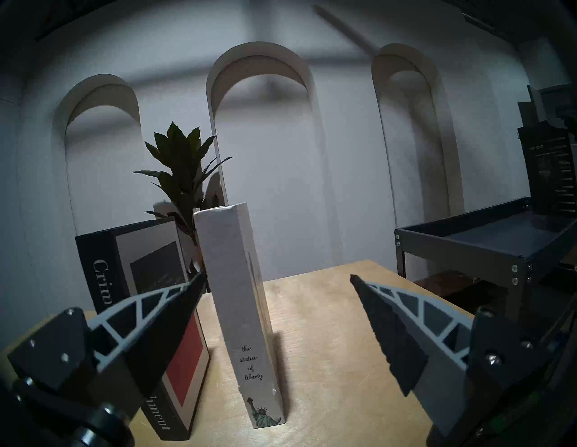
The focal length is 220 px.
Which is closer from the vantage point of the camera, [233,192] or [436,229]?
[436,229]

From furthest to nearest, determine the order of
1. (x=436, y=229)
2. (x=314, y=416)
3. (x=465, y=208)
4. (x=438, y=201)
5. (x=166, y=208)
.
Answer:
(x=438, y=201), (x=465, y=208), (x=166, y=208), (x=436, y=229), (x=314, y=416)

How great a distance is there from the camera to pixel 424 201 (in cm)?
196.5

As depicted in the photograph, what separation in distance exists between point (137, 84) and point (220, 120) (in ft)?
2.151

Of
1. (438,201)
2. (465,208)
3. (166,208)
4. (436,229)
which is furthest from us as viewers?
(438,201)

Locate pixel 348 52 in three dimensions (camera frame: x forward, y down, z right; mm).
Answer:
(1565, -1344, 523)

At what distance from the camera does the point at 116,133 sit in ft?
5.009

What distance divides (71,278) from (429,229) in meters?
2.245

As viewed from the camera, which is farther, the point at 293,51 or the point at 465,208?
the point at 465,208

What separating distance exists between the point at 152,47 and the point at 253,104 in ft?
2.866

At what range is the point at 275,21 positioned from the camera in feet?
4.799

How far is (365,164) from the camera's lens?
165.2 centimetres

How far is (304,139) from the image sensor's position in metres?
1.753

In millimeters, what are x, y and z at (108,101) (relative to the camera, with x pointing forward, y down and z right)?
(1491, -971, -1397)

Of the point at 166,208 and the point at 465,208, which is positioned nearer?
the point at 166,208

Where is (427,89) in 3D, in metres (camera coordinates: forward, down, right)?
(1.889, -1.305, 1.423)

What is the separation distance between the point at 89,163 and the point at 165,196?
0.773 m

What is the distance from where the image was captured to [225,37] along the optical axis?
4.664 ft

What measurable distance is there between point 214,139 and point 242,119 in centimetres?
30.5

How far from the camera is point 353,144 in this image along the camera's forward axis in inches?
64.01

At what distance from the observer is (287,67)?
1.689 metres

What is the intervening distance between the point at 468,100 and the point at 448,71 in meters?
0.348

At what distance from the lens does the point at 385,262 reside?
1746mm
